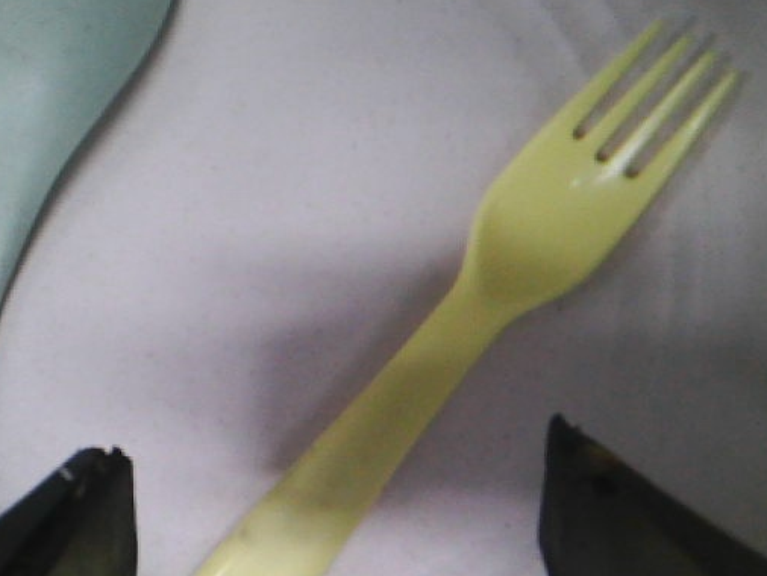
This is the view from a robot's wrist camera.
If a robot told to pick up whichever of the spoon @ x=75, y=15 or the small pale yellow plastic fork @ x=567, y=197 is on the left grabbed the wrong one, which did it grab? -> the small pale yellow plastic fork
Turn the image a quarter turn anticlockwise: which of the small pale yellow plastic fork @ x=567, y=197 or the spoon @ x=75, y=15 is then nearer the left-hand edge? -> the spoon
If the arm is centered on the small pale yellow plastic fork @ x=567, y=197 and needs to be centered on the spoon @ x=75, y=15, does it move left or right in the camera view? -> left
